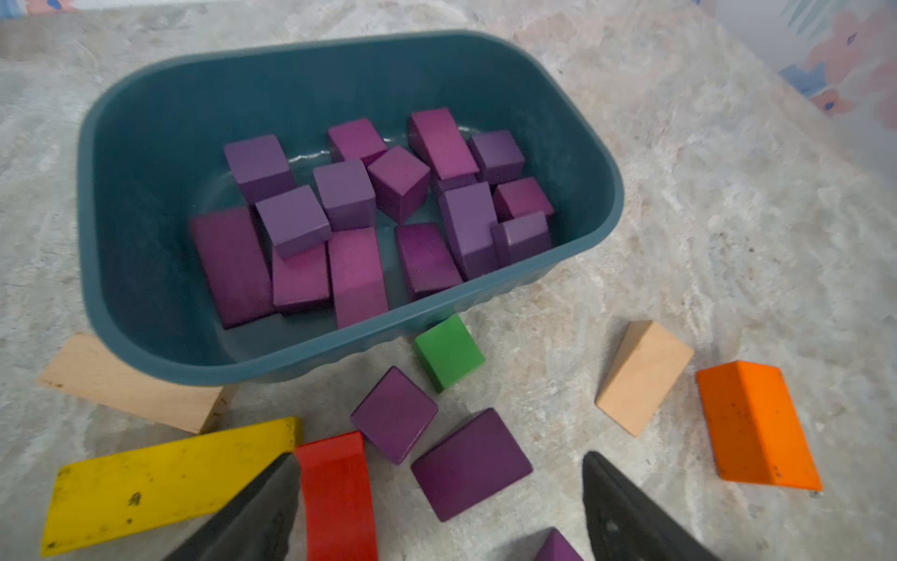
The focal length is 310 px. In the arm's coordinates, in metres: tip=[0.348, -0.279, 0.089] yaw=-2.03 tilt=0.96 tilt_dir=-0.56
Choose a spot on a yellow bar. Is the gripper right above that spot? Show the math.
Yellow bar: pixel (126, 493)
Where the gripper would land: (423, 462)
Offset right in the picture: about -0.120 m
Offset up in the picture: about -0.010 m
Picture right, in the arm's axes = (cos(yaw), sin(yaw)) = (cos(-2.03), sin(-2.03)) = (-0.443, -0.896)
Picture up, in the arm's axes = (-sin(yaw), cos(yaw)) = (0.896, -0.443)
Move = offset right * picture right + offset up * picture up = -0.120 * (-0.443, -0.896) + (-0.010) * (0.896, -0.443) = (0.044, 0.112) m
New position = tip + move = (0.348, -0.279) + (0.044, 0.112) = (0.392, -0.167) m
Distance to move = sqrt(0.044^2 + 0.112^2) = 0.120 m
Lined up (within 0.02 m)? 0.120 >= 0.02, so no
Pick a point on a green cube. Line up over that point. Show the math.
Green cube: pixel (446, 347)
Where the gripper would land: (423, 462)
Offset right in the picture: about 0.010 m
Offset up in the picture: about 0.052 m
Picture right, in the arm's axes = (cos(yaw), sin(yaw)) = (cos(-2.03), sin(-2.03)) = (-0.443, -0.896)
Picture up, in the arm's axes = (-sin(yaw), cos(yaw)) = (0.896, -0.443)
Move = offset right * picture right + offset up * picture up = 0.010 * (-0.443, -0.896) + 0.052 * (0.896, -0.443) = (0.042, -0.032) m
New position = tip + move = (0.348, -0.279) + (0.042, -0.032) = (0.390, -0.311) m
Distance to move = sqrt(0.042^2 + (-0.032)^2) = 0.053 m
Lined up before the move (within 0.02 m)? 0.053 >= 0.02, so no
